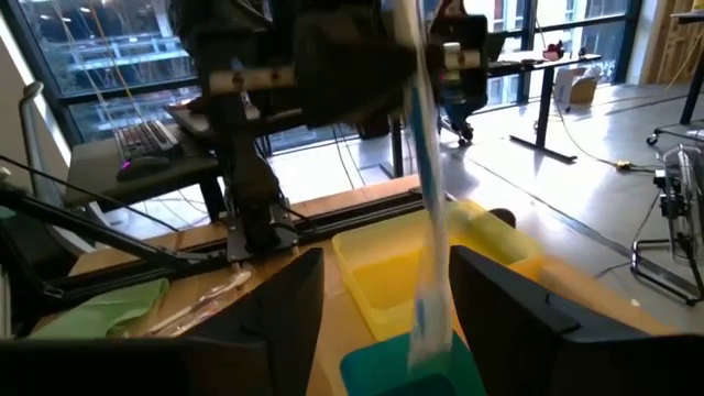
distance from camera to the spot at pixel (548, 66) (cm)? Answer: 248.4 cm.
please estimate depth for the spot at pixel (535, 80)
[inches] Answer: 159.6 in.
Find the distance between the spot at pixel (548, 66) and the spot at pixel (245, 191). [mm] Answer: 2592 mm.
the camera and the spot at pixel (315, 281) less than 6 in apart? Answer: Yes.
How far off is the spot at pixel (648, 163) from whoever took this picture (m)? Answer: 2.642 m.
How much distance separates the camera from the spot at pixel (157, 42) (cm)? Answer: 314.8 cm.
